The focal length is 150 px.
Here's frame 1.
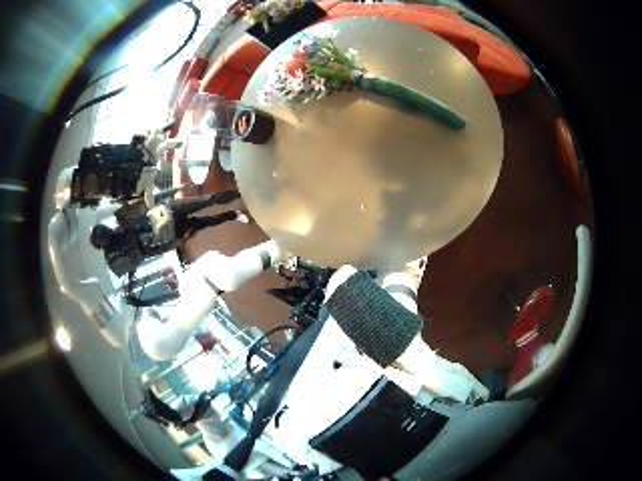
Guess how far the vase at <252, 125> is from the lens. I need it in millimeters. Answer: ~350 millimetres
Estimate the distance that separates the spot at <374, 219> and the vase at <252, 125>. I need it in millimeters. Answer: ~425 millimetres
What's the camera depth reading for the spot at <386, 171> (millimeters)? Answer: ~296 millimetres
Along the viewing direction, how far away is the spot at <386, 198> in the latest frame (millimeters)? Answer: ~315 millimetres
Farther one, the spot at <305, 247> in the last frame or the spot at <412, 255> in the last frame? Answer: The spot at <305, 247> in the last frame
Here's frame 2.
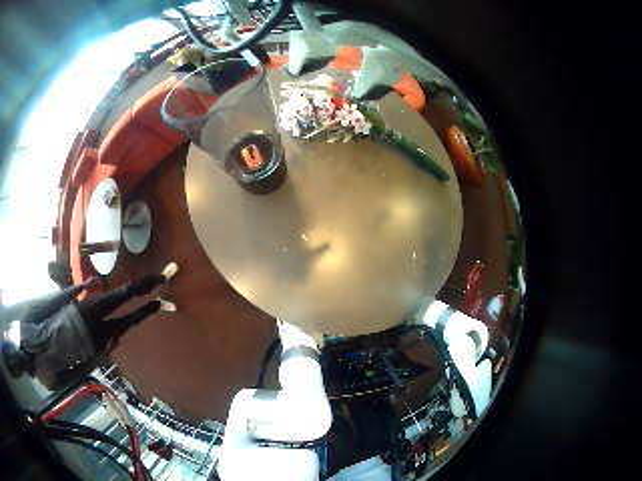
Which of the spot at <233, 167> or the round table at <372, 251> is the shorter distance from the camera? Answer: The spot at <233, 167>
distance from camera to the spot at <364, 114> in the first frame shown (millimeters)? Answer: ~275 millimetres
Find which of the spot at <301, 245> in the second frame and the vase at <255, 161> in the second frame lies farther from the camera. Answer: The spot at <301, 245> in the second frame
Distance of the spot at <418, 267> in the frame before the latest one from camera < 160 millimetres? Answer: Nope
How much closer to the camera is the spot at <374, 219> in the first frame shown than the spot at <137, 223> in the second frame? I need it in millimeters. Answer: 984 millimetres
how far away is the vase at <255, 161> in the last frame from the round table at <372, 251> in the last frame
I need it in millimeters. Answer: ~311 millimetres
